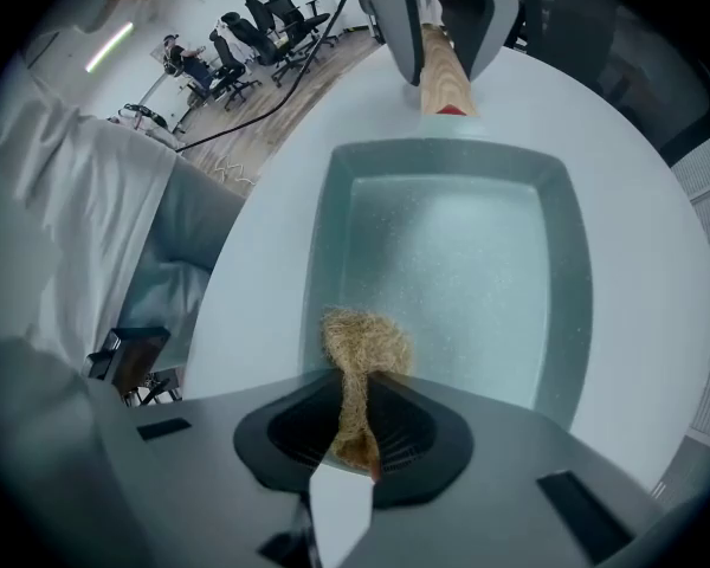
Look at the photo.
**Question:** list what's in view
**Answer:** A round white table, a shallow grey-green tray, a tan fibrous bundle, gripper parts, a wooden-looking piece with a red tip, pale draped fabric, office chairs and a person in the background.

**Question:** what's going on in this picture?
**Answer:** A gripper is holding a tan, bristly bundle at the near edge of a shallow tray on a white table, in a room with office chairs and a person in the background.

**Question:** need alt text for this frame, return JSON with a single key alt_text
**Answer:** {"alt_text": "Fisheye view from a gripper holding a tan fibrous bundle over a shallow tray on a white table, with office chairs behind"}

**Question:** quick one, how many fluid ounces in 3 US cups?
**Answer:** 3 US cups is 24 US fluid ounces.

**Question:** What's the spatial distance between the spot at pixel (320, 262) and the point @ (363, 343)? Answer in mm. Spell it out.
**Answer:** fifty-six millimetres

